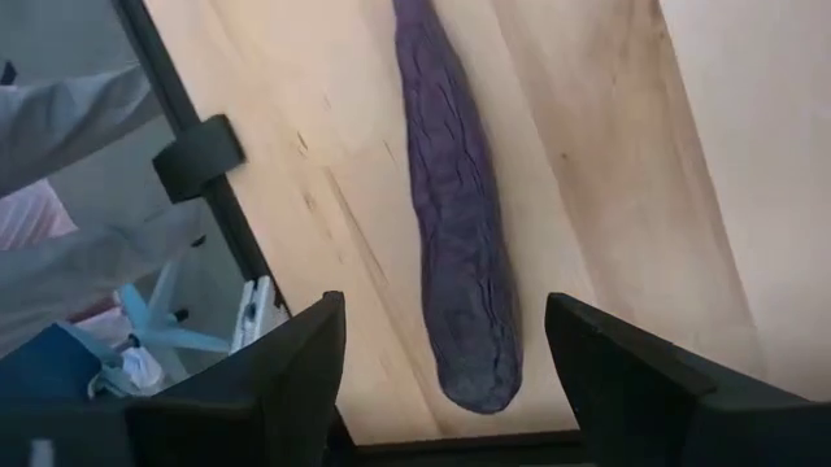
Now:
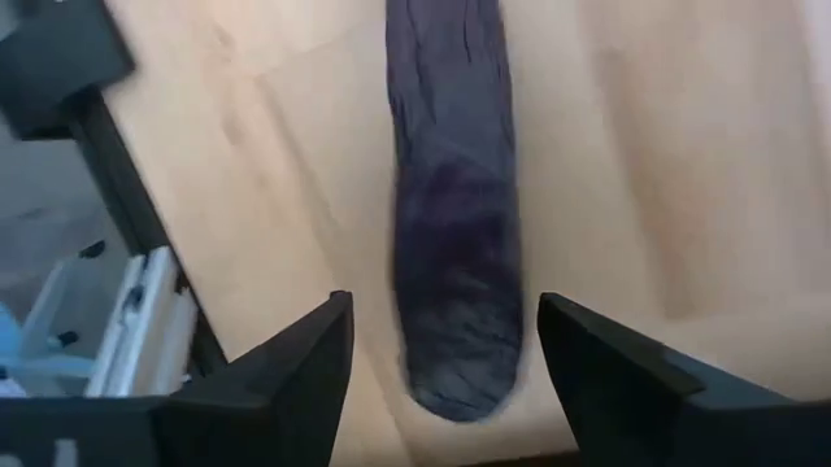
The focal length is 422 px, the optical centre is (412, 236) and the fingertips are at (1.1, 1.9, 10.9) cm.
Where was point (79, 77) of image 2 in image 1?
[211, 169]
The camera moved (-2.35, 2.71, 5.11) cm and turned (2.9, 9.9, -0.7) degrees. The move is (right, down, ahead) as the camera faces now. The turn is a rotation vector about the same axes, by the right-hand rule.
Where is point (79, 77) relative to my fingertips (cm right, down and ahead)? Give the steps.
In image 1: (211, 169)
Lens distortion: small
With the camera's turn undone = (211, 169) rotated by (-2.9, -9.9, 0.7) degrees = (115, 182)
Shift in y = 182 - 77 = 105 px
Pixels from centre = 182 - 236 = -54 px
Depth = (focal length × move down - pixels from centre × move ahead) / shift = (422 × 2.71 - (-54) × 5.11) / 105 = (1143.62 - (-275.94)) / 105 = 1419.56 / 105 = 13.5 cm
Right of the camera ≈ -10.8 cm
Down from the camera ≈ -5.2 cm
Offset = (right, down, depth) - fingertips = (-10.8, -5.2, 13.5) - (1.1, 1.9, 10.9) = (-11.9, -7.1, 2.6) cm
Between the fingers? no
